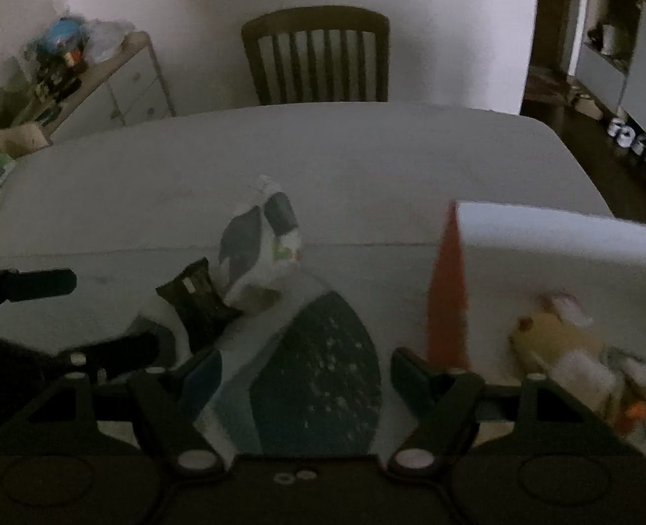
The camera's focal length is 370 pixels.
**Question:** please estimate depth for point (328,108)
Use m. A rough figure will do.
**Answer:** From where the picture was taken, point (328,108) is about 0.49 m away.

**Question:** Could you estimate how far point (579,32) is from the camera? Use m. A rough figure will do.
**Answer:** The distance from the camera to point (579,32) is 1.67 m.

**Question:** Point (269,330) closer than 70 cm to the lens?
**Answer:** Yes.

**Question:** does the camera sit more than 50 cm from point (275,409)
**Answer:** No.

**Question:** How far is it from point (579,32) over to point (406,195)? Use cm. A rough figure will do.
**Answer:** The straight-line distance between point (579,32) and point (406,195) is 256 cm.

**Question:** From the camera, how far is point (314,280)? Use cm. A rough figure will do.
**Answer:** In camera coordinates, point (314,280) has a depth of 31 cm.

